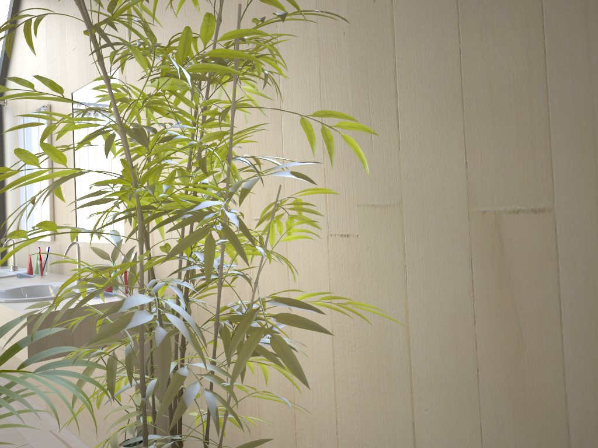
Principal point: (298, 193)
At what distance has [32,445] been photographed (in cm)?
257

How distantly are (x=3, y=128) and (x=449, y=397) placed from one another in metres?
4.14

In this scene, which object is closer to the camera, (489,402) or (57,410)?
(489,402)

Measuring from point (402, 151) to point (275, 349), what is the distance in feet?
2.15

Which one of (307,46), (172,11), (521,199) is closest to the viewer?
(521,199)

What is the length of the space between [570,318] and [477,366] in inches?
9.5

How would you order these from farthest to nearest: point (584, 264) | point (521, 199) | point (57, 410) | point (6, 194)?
1. point (6, 194)
2. point (57, 410)
3. point (521, 199)
4. point (584, 264)

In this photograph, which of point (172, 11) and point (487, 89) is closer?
point (487, 89)

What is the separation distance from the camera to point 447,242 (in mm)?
1194

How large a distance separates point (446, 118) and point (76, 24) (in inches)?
97.6

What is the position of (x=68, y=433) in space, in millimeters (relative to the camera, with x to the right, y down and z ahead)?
(-1203, 1252, 2694)

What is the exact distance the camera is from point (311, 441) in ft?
5.06

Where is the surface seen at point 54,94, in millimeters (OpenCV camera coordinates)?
(-1523, -617, 3222)

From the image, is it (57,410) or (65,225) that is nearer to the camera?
(57,410)

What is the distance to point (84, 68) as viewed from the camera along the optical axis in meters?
2.84

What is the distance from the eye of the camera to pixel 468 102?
1151mm

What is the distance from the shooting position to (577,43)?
98 centimetres

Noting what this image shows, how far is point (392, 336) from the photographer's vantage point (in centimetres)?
131

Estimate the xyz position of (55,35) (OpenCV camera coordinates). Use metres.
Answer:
(-1.51, -0.98, 3.20)

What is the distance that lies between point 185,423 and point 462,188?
1554 millimetres

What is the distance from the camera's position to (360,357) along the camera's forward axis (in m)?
1.40

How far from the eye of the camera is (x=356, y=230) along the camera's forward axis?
140cm

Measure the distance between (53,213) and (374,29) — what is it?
2654mm
